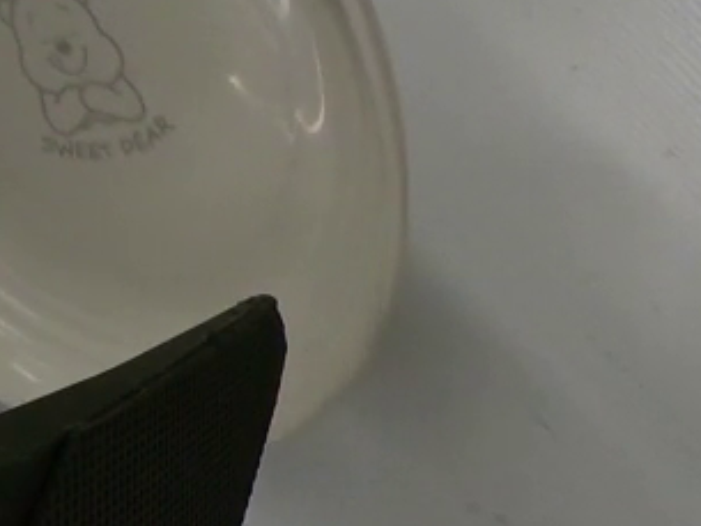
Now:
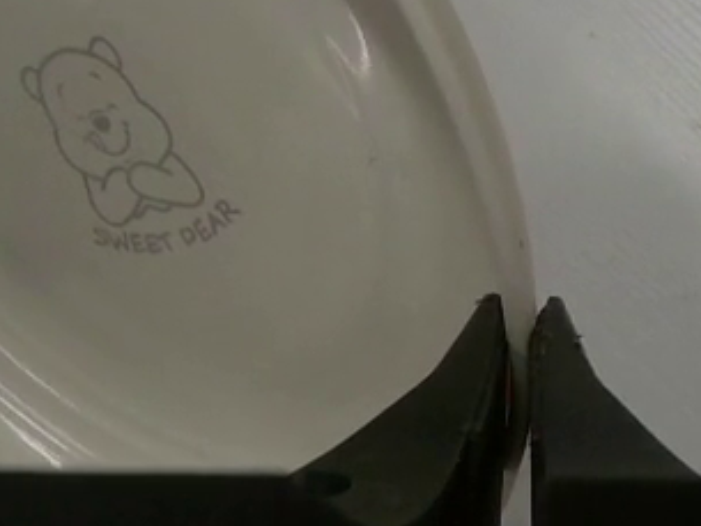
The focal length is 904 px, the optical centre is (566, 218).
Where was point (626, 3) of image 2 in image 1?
[607, 39]
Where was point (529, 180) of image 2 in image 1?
[516, 199]
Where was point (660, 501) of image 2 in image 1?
on the gripper
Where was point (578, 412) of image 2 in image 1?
on the gripper
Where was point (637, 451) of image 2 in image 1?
on the gripper
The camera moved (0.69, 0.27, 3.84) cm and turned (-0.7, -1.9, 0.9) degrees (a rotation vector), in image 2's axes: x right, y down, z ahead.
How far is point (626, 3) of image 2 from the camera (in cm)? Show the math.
Match in image 1: (607, 39)
Lens distortion: small
Corrected for the turn = (607, 39) rotated by (0.7, 1.9, -0.9) degrees = (634, 26)
Shift in y = 26 - 3 = 23 px
Pixels from centre = 26 - 218 = -192 px
Depth = (focal length * move down - pixels from centre * move ahead) / shift = (904 * 0.27 - (-192) * 3.84) / 23 = (244.08 - (-737.28)) / 23 = 981.36 / 23 = 42.7 cm
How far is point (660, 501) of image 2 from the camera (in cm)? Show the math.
Match in image 1: it moves with the camera, so can't triangulate
Depth ≈ 3.3 cm
